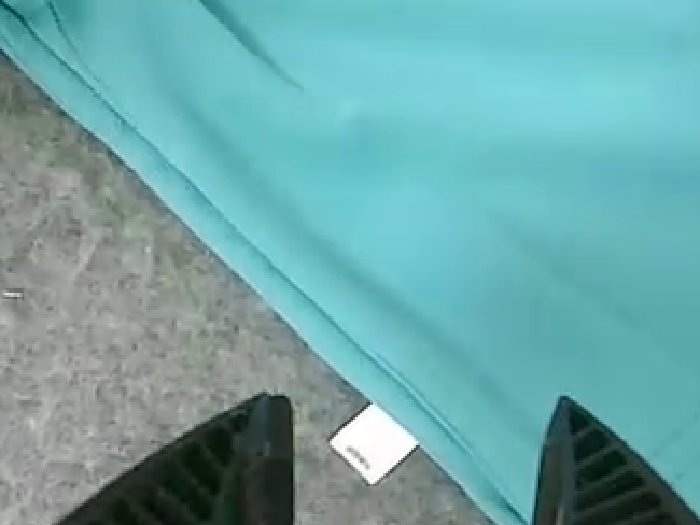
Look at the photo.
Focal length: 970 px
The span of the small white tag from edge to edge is 1.4 cm.
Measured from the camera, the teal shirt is 21.1 cm away.
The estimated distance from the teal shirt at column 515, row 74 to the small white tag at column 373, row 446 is 8.9 cm.
